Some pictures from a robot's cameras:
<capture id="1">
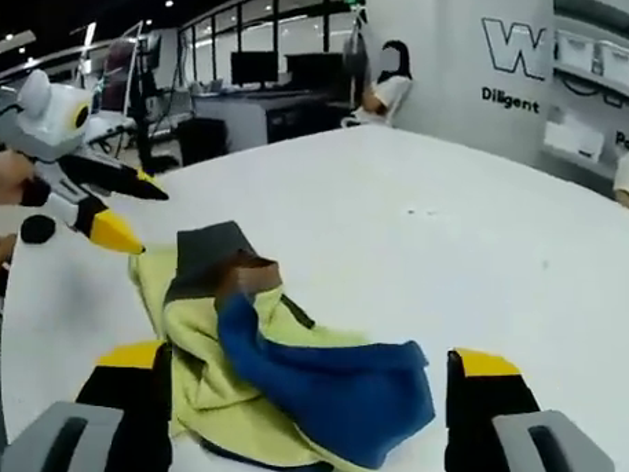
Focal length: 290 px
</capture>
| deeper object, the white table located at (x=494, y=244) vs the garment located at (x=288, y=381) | white table |
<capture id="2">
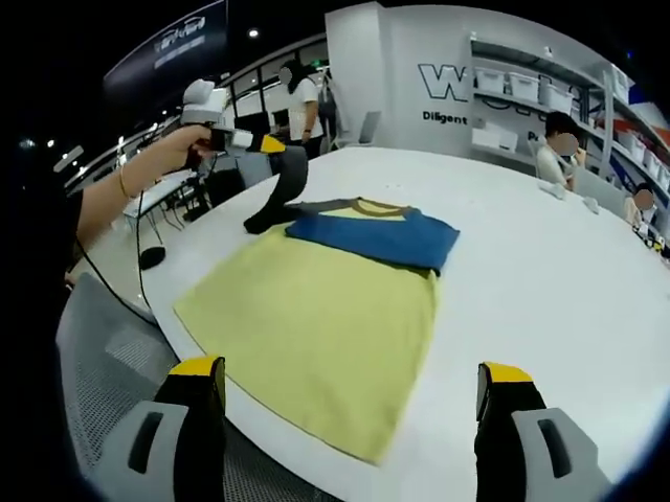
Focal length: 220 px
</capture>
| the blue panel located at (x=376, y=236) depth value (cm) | 37.7 |
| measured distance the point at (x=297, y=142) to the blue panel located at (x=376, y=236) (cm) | 199.7 |
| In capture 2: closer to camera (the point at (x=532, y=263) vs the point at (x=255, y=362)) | point at (x=255, y=362) |
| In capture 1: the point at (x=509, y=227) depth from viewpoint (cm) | 40.4 |
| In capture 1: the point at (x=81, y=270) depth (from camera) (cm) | 29.4 |
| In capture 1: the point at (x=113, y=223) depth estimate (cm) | 18.2 |
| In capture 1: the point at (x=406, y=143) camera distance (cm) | 82.4 |
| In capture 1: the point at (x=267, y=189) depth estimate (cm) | 51.2 |
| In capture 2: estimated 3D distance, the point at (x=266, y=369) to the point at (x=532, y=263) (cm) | 43.7 |
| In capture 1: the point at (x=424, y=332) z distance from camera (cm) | 24.4 |
